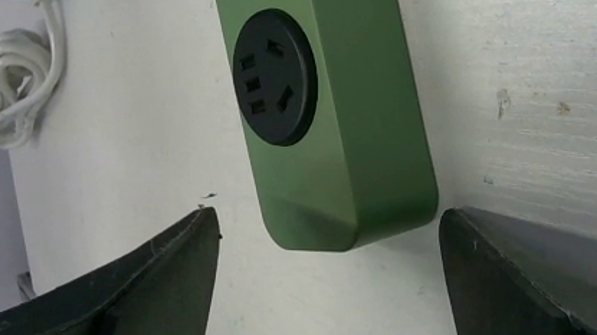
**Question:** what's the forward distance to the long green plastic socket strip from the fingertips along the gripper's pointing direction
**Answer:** The long green plastic socket strip is 1.0 inches ahead.

